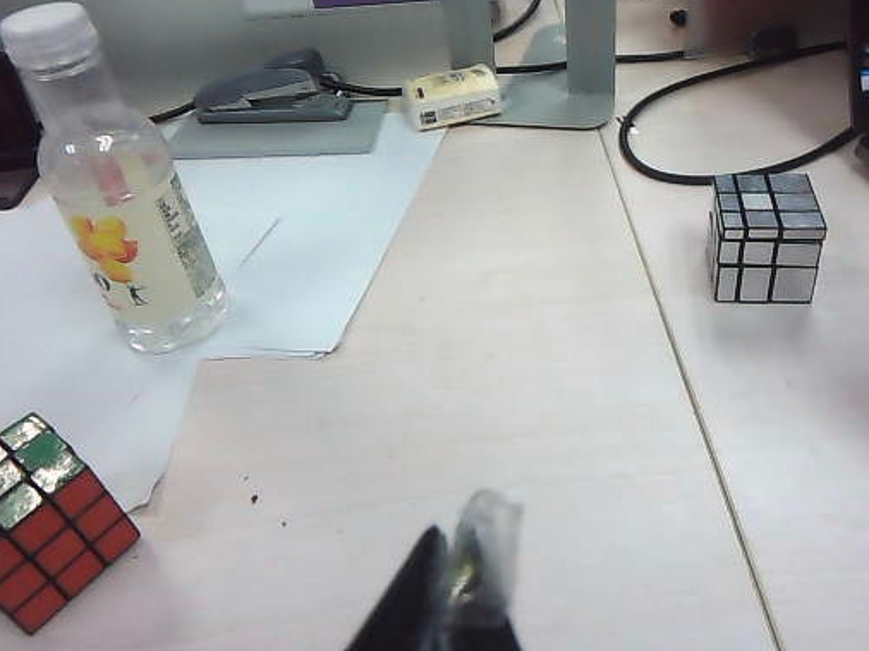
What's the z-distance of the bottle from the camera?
41.4 cm

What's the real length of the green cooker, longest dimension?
no green cooker in this image

